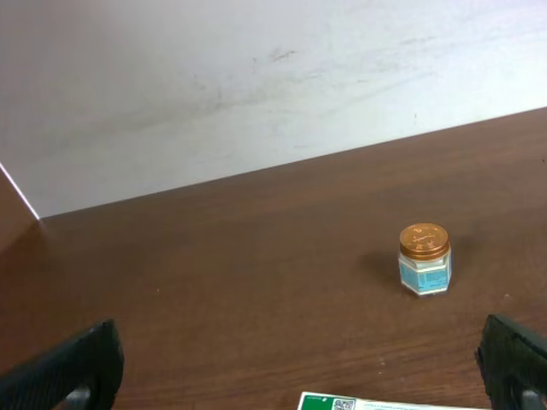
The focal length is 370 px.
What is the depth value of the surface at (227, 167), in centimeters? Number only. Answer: 64.9
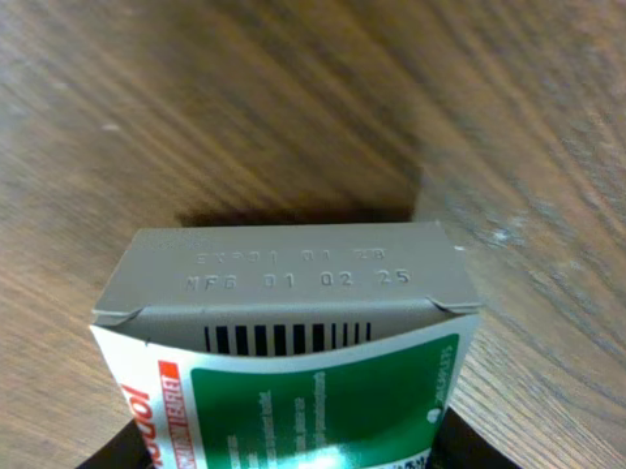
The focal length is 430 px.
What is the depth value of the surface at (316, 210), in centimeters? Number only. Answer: 7.8
